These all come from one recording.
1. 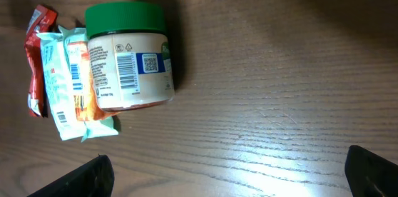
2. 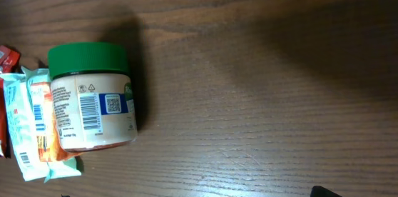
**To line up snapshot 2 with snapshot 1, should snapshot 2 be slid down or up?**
up

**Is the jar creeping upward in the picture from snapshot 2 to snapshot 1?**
yes

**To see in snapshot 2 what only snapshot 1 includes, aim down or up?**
down

